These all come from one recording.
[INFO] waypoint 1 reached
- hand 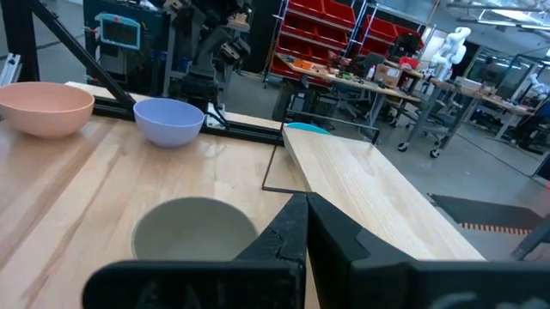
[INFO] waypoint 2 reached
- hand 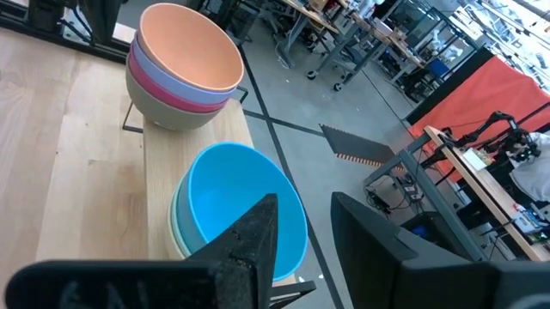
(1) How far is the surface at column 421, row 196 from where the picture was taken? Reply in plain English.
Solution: From where the picture was taken, the surface at column 421, row 196 is about 2644 millimetres away.
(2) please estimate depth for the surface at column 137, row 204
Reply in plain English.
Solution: The photo places the surface at column 137, row 204 at a depth of 489 millimetres.
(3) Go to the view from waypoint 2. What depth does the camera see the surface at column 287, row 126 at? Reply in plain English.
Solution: The range from the camera to the surface at column 287, row 126 is 2714 millimetres.
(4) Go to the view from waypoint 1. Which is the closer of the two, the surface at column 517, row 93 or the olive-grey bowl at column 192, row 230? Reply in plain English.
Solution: Weighing the surface at column 517, row 93 against the olive-grey bowl at column 192, row 230 for camera distance, the nearer is the olive-grey bowl at column 192, row 230.
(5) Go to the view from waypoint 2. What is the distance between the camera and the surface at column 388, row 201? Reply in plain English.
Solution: The distance from the camera to the surface at column 388, row 201 is 2836 millimetres.
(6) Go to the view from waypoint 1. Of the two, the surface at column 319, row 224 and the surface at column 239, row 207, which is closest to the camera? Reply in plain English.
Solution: When the surface at column 319, row 224 and the surface at column 239, row 207 are compared by distance to the camera, the closer is the surface at column 319, row 224.
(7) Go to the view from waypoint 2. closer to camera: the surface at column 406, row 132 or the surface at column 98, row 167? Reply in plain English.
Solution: Comparing the surface at column 406, row 132 with the surface at column 98, row 167, the nearer to the camera is the surface at column 98, row 167.
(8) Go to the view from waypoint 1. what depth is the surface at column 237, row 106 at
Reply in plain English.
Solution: The surface at column 237, row 106 sits 3115 millimetres from the camera.
